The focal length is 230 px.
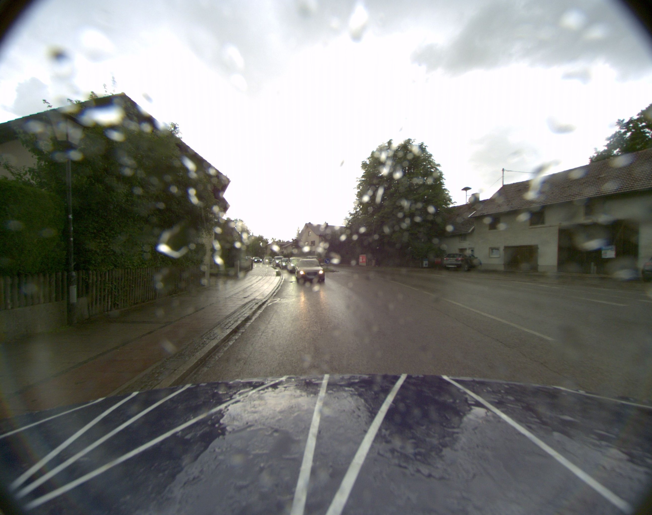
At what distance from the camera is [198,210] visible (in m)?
7.94

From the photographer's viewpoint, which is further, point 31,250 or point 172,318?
point 172,318

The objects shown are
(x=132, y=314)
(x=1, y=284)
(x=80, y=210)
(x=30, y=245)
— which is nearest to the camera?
(x=1, y=284)

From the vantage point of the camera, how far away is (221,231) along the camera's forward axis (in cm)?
999

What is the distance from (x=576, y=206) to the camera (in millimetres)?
16496

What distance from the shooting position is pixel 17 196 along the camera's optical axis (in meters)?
3.87

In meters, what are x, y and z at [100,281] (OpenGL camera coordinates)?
(-5.26, -0.50, -5.30)

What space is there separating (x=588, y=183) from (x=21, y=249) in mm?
28528

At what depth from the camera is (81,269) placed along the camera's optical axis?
5.04 meters

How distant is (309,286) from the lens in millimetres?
13047

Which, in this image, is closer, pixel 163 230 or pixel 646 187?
pixel 163 230

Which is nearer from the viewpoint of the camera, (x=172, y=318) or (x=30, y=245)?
(x=30, y=245)

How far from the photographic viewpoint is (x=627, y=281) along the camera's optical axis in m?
12.6

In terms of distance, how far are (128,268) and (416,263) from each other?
23.2m

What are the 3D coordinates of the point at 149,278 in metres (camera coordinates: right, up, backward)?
(-5.36, -0.56, -6.90)

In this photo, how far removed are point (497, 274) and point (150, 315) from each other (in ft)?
67.8

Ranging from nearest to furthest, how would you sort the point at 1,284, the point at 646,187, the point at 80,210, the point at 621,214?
the point at 1,284 → the point at 80,210 → the point at 646,187 → the point at 621,214

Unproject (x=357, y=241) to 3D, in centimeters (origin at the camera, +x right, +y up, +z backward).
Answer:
(381, 238, -2893)

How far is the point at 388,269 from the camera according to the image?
23707 millimetres

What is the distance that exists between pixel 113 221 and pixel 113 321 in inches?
94.2

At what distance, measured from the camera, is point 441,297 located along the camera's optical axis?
28.4 feet

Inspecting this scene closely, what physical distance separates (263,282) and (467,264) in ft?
54.8

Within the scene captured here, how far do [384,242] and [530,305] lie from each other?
17720 mm
